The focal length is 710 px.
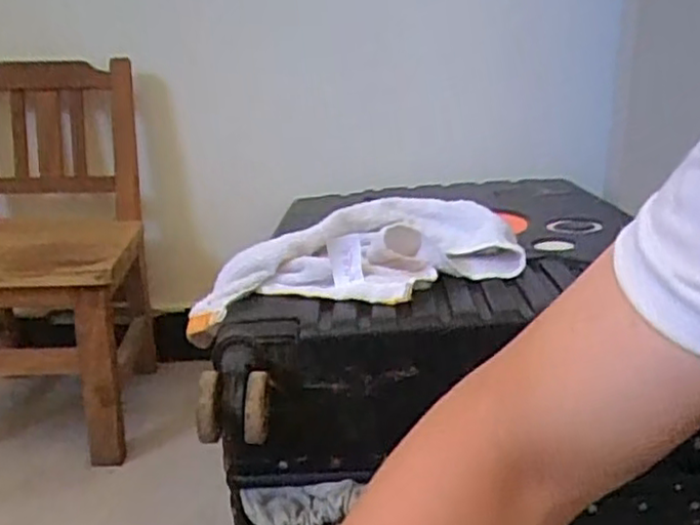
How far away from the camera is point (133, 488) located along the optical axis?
87.1 centimetres

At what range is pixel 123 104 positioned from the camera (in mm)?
1085

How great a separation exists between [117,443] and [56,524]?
12.3 centimetres

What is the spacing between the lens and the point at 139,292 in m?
1.133

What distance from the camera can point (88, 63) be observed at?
40.49 inches

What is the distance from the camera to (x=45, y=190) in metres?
1.060

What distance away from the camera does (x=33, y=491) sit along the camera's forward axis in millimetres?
855

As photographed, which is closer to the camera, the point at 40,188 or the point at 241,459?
the point at 241,459

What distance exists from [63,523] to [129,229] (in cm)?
41.4

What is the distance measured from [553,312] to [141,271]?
2.975 feet

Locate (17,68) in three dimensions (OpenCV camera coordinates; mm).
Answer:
(-496, -290, 1064)

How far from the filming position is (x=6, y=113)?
111.2cm

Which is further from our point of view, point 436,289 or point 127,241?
point 127,241

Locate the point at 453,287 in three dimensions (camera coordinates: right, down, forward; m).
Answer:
(0.088, 0.021, 0.607)

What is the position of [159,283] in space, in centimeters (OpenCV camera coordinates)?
(-32.0, 3.5, 119.6)

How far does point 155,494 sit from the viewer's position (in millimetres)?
857

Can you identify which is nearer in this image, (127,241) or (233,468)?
(233,468)

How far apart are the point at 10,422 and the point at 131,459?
34.4 cm

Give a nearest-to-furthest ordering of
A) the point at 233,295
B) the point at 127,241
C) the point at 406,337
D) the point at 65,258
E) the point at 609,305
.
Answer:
1. the point at 609,305
2. the point at 406,337
3. the point at 233,295
4. the point at 65,258
5. the point at 127,241

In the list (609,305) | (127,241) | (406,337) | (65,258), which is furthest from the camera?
(127,241)

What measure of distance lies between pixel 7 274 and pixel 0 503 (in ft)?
0.882

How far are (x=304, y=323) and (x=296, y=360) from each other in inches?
1.19

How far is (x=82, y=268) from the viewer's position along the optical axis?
32.91 inches
